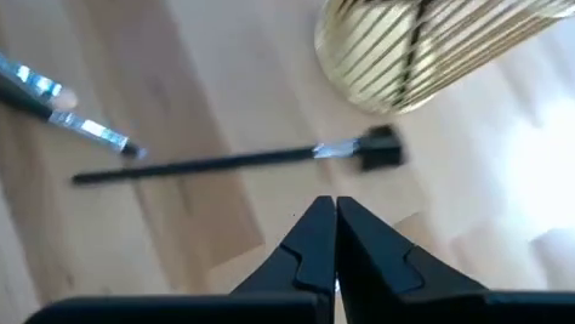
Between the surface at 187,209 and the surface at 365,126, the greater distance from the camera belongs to the surface at 365,126.
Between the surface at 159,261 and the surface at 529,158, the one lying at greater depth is the surface at 529,158.
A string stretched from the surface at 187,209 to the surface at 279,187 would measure 0.042 meters.
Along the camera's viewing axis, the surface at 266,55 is 0.196 meters out.
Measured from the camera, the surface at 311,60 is 0.203 meters away.
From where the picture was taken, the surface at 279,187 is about 0.184 meters away.
